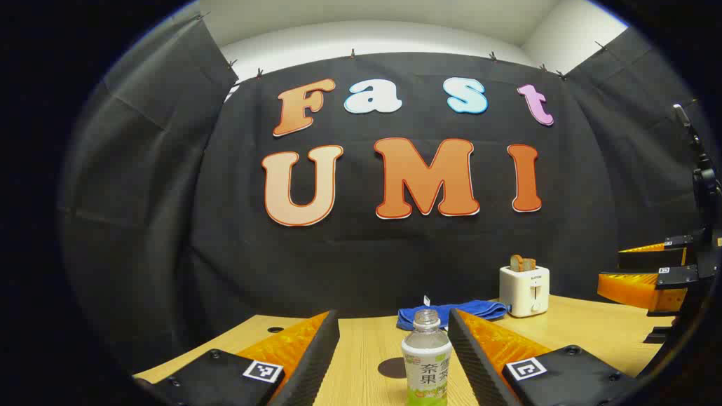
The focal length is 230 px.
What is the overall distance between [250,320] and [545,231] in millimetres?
1117

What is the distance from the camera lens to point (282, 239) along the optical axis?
2.386 feet

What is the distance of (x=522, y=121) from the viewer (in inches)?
28.31

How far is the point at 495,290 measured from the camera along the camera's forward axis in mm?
647

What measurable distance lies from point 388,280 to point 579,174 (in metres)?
0.837

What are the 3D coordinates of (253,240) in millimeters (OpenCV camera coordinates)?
(-392, 146, 733)

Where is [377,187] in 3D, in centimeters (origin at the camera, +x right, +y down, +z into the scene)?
(5.2, -5.7, 72.2)

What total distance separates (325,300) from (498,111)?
107.0 centimetres

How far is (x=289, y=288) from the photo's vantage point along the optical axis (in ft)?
2.308

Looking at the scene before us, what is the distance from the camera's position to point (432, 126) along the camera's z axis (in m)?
0.749

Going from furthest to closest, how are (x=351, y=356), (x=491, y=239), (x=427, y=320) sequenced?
(x=491, y=239)
(x=351, y=356)
(x=427, y=320)

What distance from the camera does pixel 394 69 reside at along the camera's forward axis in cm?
82.9

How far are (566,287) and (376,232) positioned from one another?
753mm

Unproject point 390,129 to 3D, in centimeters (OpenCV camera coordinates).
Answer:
(10.0, -30.0, 75.8)

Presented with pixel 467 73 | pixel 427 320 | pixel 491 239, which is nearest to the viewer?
pixel 427 320

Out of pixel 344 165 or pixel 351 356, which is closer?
pixel 351 356

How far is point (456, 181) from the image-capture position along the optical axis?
701 millimetres

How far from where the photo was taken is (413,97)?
2.553 feet

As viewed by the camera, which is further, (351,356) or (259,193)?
(259,193)

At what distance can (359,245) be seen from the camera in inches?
27.72

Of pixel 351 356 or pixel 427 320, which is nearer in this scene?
pixel 427 320

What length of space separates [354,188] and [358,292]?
0.387 meters

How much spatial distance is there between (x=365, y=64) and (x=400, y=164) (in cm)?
60.5
